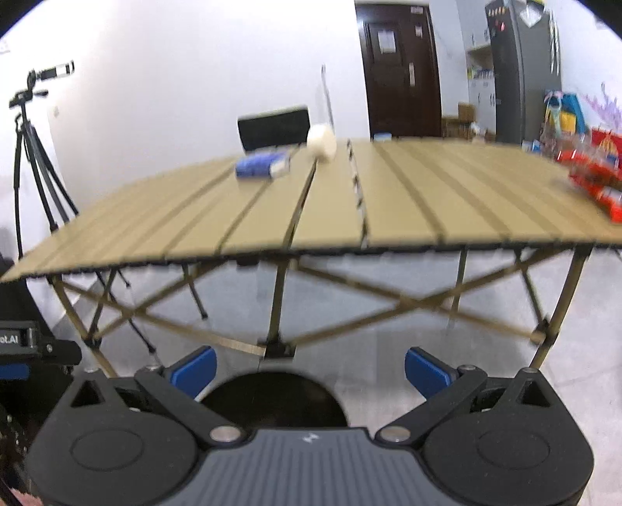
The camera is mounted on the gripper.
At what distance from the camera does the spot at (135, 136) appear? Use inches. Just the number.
67.2
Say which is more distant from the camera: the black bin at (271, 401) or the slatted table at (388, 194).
black bin
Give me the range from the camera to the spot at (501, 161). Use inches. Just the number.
16.0
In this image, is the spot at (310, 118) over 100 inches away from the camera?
no
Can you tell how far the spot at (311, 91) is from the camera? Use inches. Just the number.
59.3
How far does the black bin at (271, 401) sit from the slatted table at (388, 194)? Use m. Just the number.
0.351
